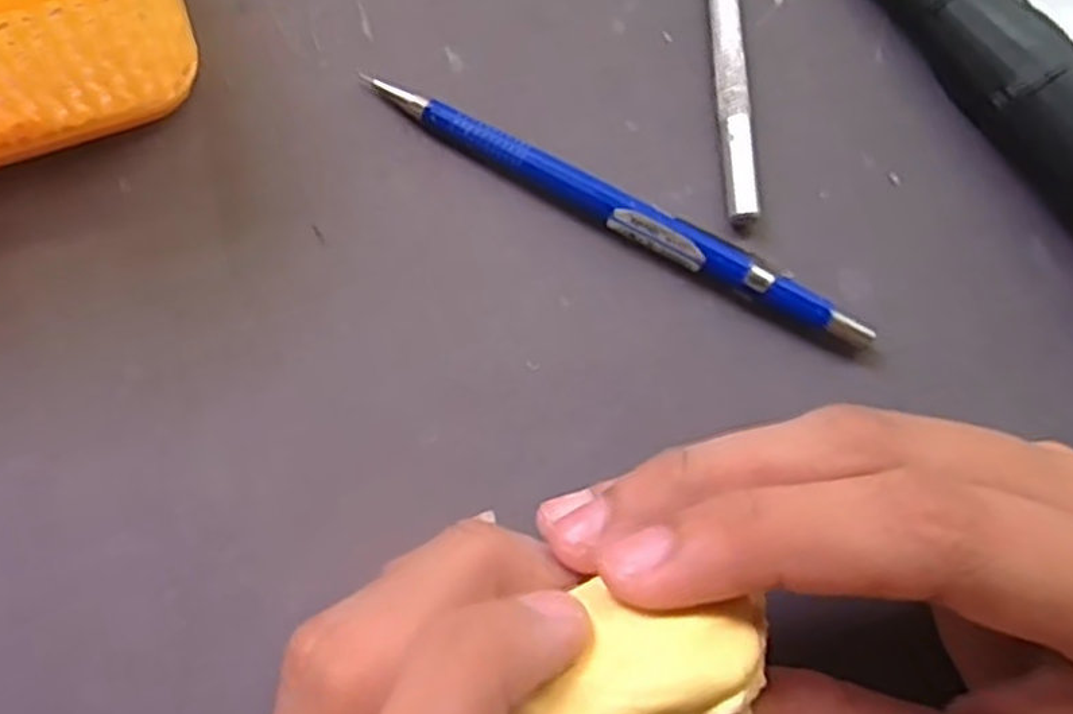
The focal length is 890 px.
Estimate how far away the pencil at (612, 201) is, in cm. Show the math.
Edges: (362, 81), (874, 343)
Physical size parallel to the image plane ≈ 14.4 cm
Size in the image = sqrt((874 - 362)^2 + (343 - 81)^2) = 575 px
Depth = focal length * physical size / size in the image = 890 * 14.4 / 575 = 22.3 cm
